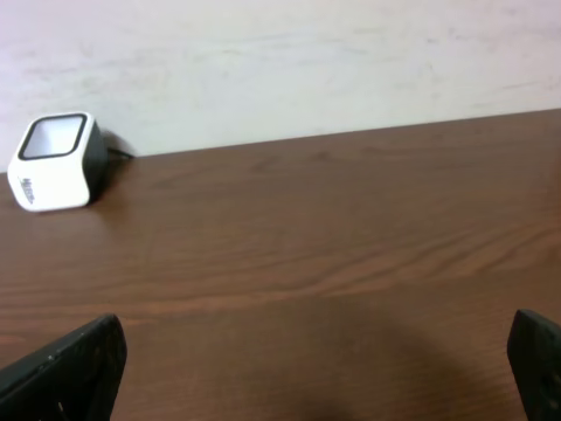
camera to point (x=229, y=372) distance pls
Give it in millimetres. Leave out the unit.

277

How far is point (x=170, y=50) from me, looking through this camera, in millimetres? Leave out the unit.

524

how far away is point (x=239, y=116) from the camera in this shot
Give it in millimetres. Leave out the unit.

578

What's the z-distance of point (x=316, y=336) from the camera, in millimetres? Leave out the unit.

292

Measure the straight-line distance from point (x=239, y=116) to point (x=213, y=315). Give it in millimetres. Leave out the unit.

343

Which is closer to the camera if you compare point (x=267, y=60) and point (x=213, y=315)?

point (x=213, y=315)

